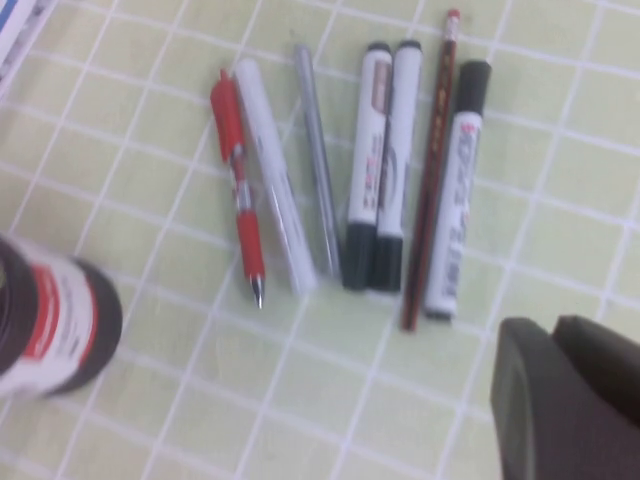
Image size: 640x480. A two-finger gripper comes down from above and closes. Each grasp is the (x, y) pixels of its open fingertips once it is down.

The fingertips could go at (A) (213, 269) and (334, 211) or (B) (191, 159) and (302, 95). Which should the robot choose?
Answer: A

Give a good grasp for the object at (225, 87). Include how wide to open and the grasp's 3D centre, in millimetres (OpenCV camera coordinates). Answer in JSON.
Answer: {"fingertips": [[216, 179], [298, 154]], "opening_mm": 51, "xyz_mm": [-32, -47, 356]}

